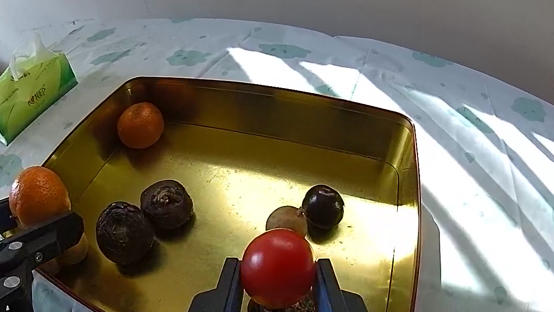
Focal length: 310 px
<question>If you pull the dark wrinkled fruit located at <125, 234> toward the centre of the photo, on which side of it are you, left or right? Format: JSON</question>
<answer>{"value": "right"}</answer>
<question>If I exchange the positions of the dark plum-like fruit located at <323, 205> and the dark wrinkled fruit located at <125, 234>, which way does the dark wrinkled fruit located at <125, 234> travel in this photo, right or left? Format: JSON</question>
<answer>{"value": "right"}</answer>
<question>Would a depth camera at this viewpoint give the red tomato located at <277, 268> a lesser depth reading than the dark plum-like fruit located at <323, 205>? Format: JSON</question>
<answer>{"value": "yes"}</answer>
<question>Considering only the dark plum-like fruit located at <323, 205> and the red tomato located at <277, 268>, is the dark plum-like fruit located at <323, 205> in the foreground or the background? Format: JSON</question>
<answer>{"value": "the background"}</answer>
